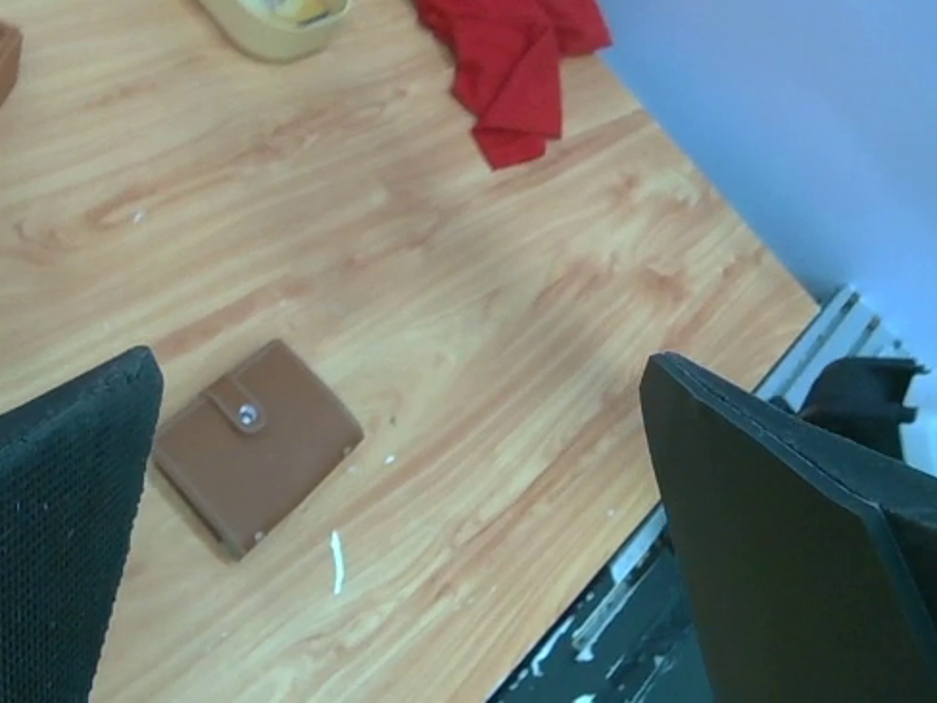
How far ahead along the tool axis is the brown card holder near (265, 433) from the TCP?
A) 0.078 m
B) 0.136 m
B)
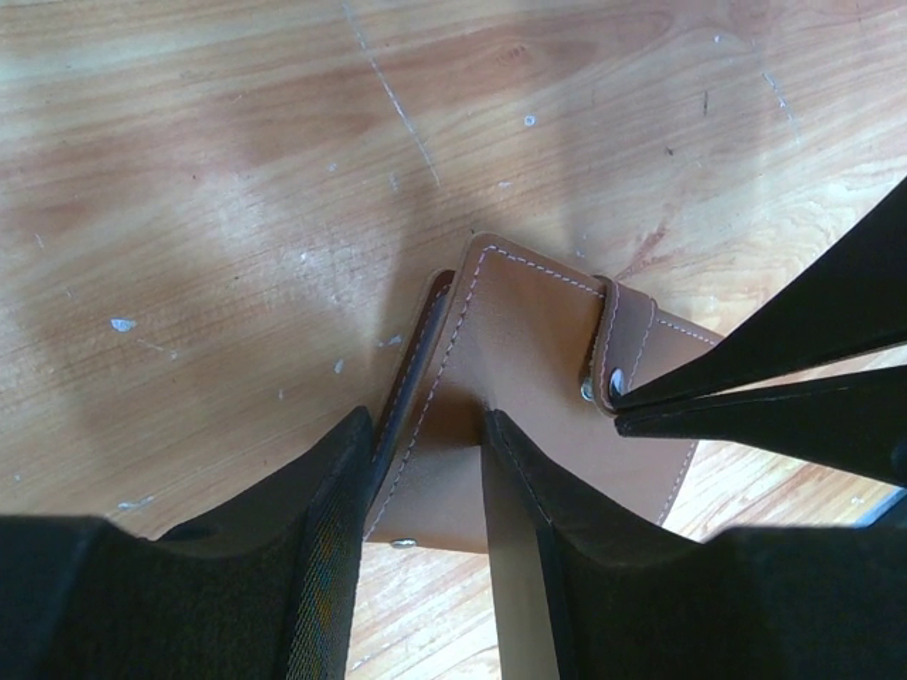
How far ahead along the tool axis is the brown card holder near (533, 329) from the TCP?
0.018 m.
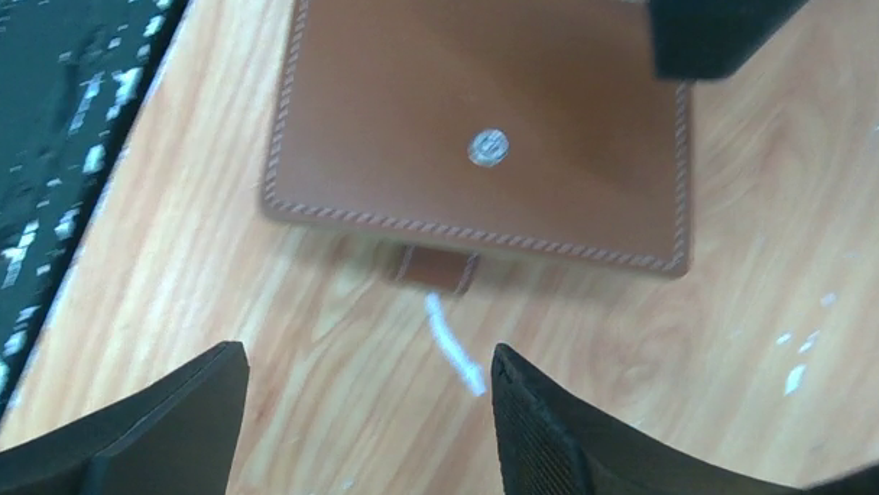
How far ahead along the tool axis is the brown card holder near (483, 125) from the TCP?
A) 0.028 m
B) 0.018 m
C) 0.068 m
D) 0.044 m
D)
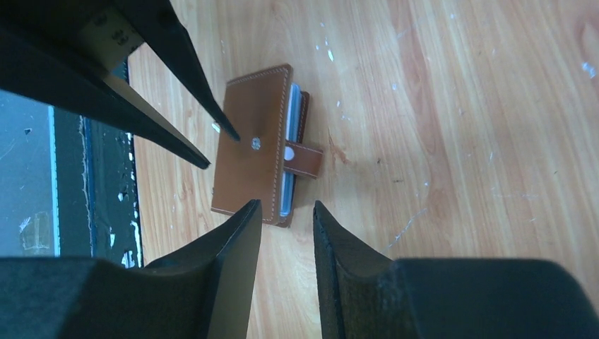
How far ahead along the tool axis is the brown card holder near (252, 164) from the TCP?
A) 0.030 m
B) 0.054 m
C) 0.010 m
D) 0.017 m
B)
